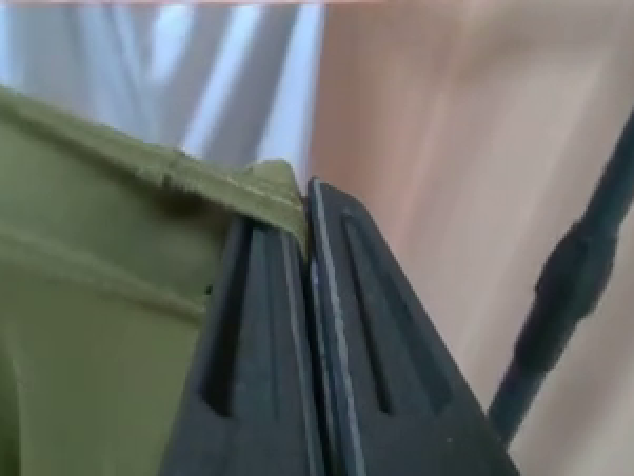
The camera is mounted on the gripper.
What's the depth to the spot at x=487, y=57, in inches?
23 inches
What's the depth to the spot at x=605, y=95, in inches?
23 inches
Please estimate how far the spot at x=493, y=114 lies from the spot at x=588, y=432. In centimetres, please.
38 centimetres
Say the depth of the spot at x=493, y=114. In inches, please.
24 inches
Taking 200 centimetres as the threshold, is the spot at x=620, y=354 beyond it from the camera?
No
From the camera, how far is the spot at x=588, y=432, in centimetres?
76 centimetres
